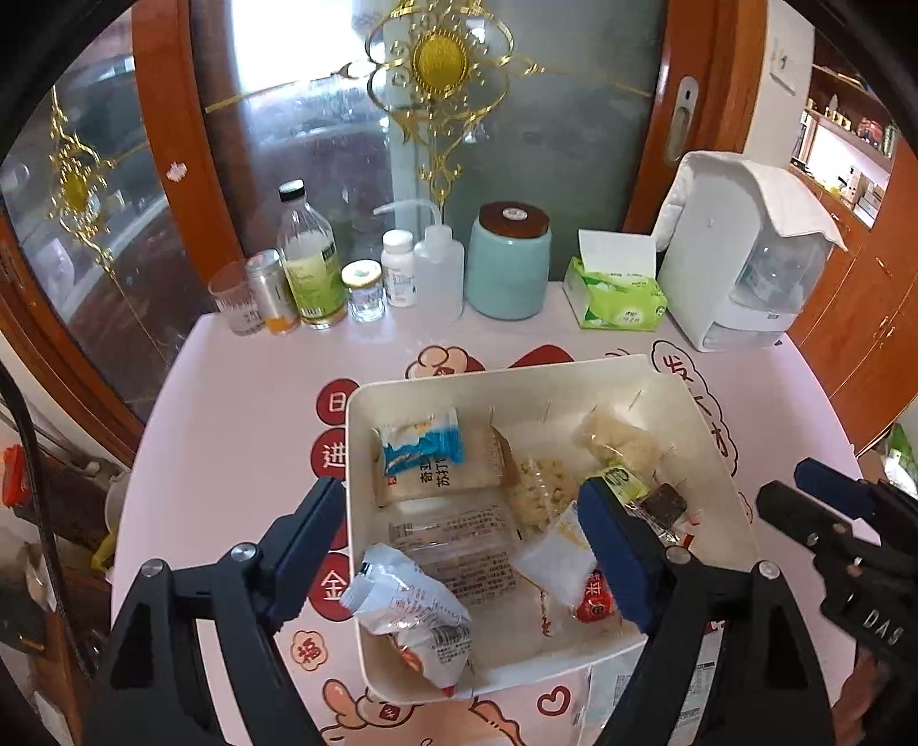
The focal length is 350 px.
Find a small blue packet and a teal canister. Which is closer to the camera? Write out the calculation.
Small blue packet: at (431, 439), depth ≈ 30.8 cm
Teal canister: at (511, 234), depth ≈ 37.5 cm
Comparison: 30.8 < 37.5
Closer: small blue packet
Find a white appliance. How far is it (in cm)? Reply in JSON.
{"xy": [738, 280], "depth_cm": 32.3}
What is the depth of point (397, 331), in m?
0.454
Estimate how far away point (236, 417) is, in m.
0.368
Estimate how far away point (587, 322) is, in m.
0.451
